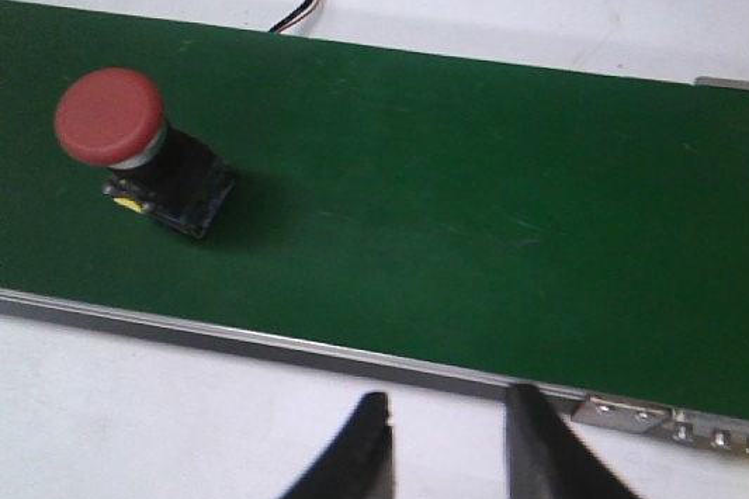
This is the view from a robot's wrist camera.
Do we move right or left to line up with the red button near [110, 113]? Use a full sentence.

Compared with the jaws, the red button near [110, 113] is off to the left.

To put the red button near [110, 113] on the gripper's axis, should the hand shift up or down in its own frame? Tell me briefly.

Go up.

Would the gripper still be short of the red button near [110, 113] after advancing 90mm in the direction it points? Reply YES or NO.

YES.

